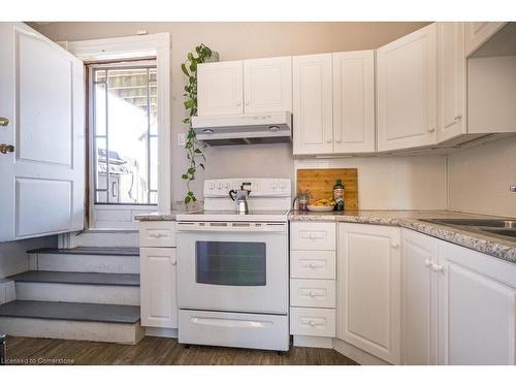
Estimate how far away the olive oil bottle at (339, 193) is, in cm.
217.2
